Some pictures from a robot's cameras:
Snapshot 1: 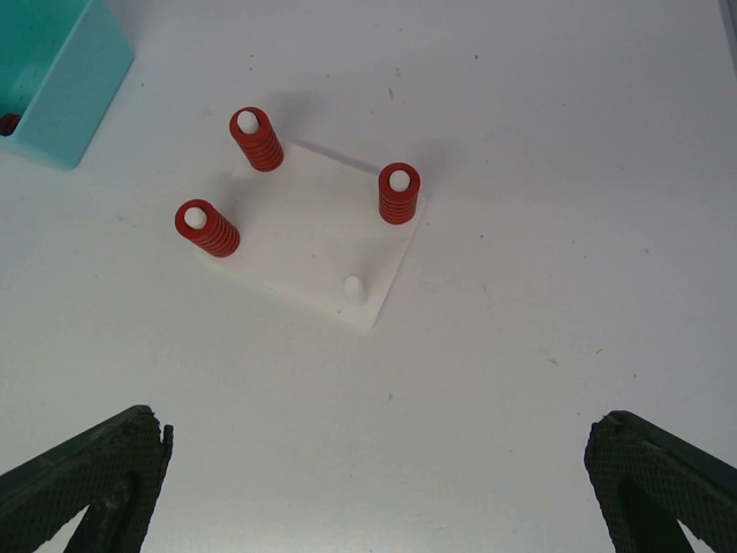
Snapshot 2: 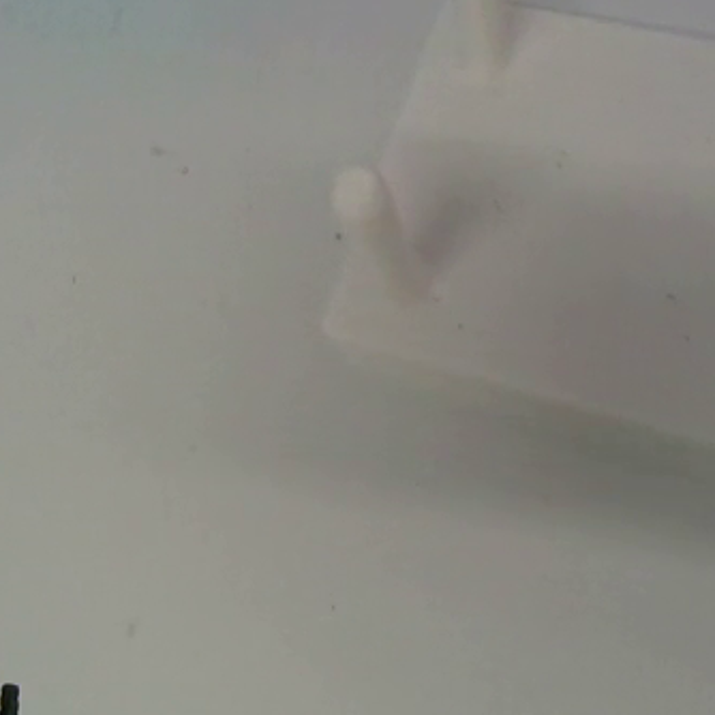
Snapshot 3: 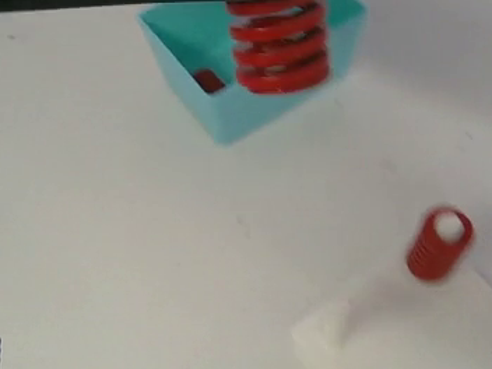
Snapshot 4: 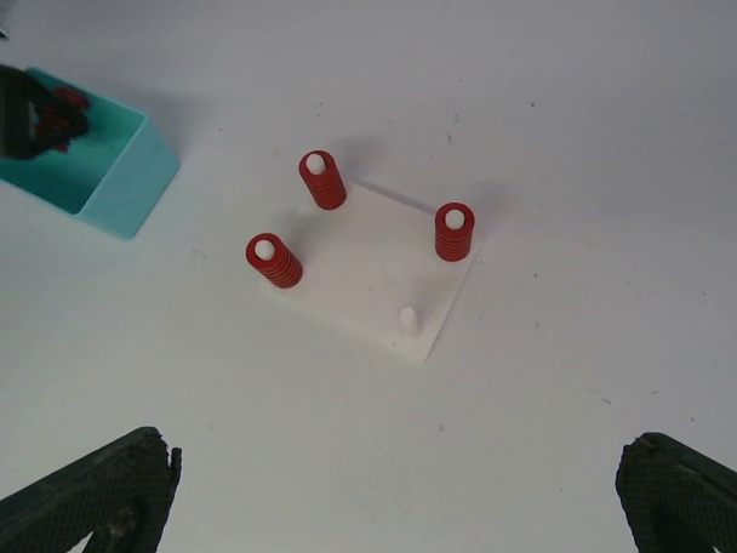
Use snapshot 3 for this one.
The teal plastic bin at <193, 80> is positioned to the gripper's left.
